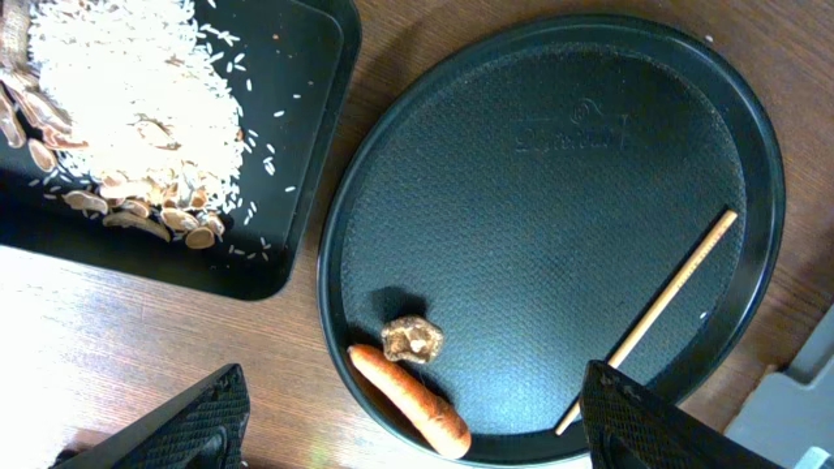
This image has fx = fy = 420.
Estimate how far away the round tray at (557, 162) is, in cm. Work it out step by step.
True size ~ 36.1 cm
Opposite edges: (332, 355), (767, 117)
Apparent size = sqrt((767 - 332)**2 + (355 - 117)**2) = 496 px
Depth = focal length * true size / apparent size = 420 * 36.1 / 496 = 30.6 cm
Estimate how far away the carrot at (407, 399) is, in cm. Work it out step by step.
True size ~ 2.5 cm
Opposite edges: (399, 408), (422, 385)
Apparent size = sqrt((422 - 399)**2 + (408 - 385)**2) = 33 px
Depth = focal length * true size / apparent size = 420 * 2.5 / 33 = 31.8 cm
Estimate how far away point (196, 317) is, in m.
0.302
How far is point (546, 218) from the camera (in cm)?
31.7
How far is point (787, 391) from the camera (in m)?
0.391
